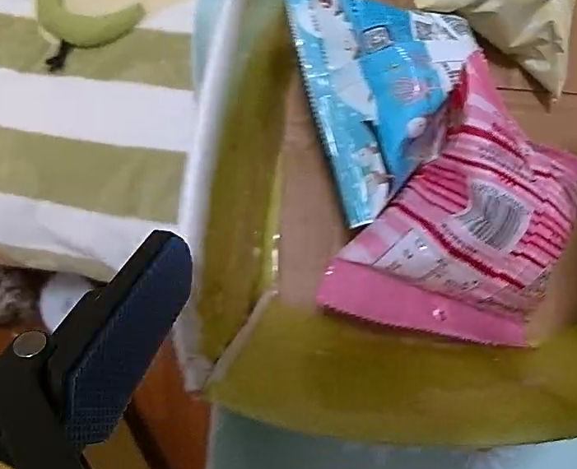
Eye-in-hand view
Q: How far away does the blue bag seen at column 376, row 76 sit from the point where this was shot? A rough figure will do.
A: 21 centimetres
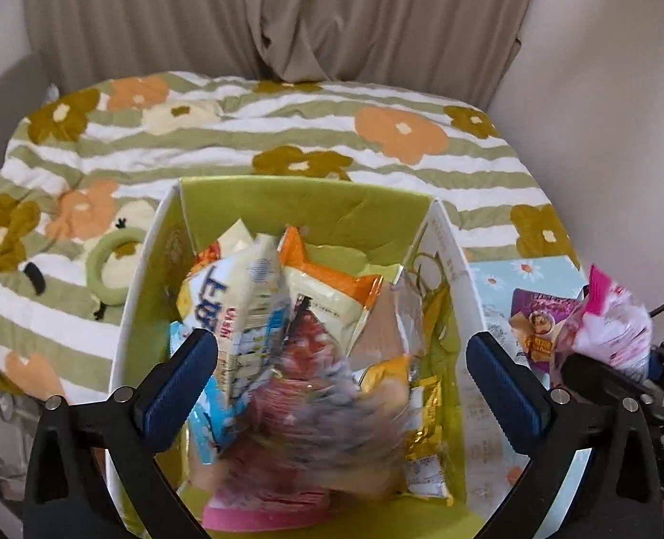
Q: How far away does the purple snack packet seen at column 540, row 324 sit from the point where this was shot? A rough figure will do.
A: 28 centimetres
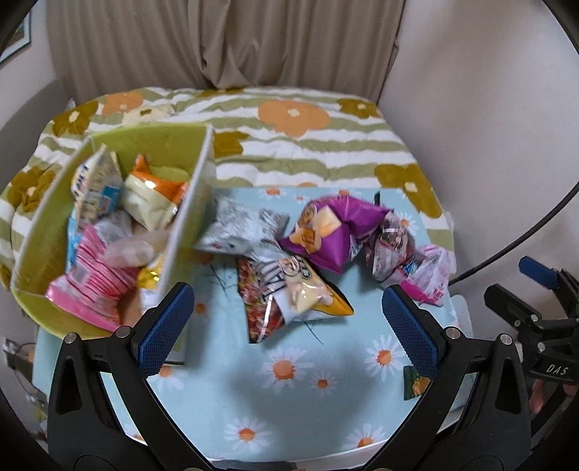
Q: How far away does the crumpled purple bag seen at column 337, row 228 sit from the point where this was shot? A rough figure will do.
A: 25 centimetres
